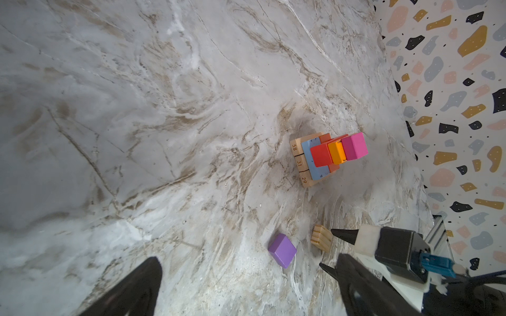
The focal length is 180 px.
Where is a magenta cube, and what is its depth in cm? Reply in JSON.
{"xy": [354, 143], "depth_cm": 23.4}
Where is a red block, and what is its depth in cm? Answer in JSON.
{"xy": [320, 154], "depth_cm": 26.6}
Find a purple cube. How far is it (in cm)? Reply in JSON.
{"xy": [282, 249], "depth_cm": 24.4}
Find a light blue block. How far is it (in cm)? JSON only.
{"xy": [319, 172], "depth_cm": 28.3}
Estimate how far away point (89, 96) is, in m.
0.176
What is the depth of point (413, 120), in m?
0.604
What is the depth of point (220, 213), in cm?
22.4
